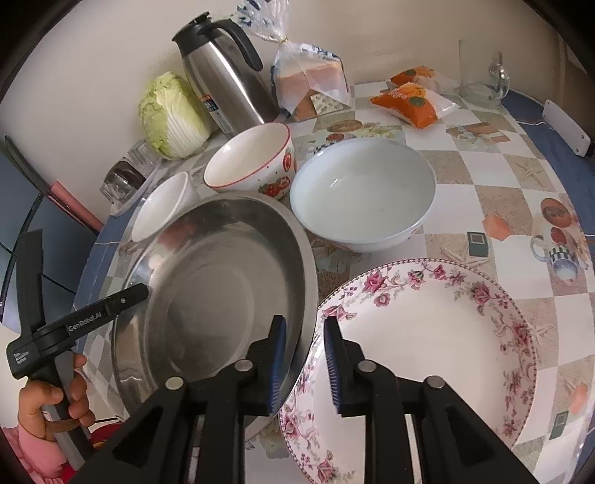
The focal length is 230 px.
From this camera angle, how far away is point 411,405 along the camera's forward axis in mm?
62

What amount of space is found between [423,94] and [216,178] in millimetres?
301

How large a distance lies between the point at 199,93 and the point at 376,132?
1.087 feet

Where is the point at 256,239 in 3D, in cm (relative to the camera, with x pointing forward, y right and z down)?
(20.3, -4.1, -2.0)

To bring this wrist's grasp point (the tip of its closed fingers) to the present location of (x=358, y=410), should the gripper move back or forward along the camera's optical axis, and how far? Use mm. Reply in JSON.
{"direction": "back", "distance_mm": 65}

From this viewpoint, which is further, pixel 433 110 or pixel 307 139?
pixel 307 139

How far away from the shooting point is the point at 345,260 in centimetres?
19.8

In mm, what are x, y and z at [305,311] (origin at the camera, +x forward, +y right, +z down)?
(126, 2, 27)

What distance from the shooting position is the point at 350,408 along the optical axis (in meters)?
0.064

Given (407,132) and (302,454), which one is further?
(407,132)

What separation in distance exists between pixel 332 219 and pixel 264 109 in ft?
1.081

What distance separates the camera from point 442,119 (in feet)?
0.777

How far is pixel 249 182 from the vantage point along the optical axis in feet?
0.685

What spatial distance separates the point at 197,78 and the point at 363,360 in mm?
477

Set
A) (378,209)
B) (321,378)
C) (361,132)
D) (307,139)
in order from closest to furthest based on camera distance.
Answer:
(321,378), (378,209), (361,132), (307,139)

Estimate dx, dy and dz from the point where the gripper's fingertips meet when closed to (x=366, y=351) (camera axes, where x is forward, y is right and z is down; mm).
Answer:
(23, 45, 28)

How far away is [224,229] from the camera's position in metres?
0.223

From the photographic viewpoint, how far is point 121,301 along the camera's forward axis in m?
0.168

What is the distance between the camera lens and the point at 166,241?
0.755 feet

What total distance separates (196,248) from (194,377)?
5.34 inches

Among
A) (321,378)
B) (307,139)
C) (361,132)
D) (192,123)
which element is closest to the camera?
(321,378)

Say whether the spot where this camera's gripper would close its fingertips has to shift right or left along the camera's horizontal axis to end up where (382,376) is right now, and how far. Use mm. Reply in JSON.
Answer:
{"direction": "right", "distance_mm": 27}

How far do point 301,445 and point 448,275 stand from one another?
0.156 m

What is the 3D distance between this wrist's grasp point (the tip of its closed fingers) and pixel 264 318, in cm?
5.1

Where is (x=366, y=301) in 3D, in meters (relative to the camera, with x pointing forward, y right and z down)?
(0.161, 0.047, 0.029)

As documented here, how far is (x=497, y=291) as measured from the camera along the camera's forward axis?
11.2cm

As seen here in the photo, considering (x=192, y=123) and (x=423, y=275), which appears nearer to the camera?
(x=423, y=275)
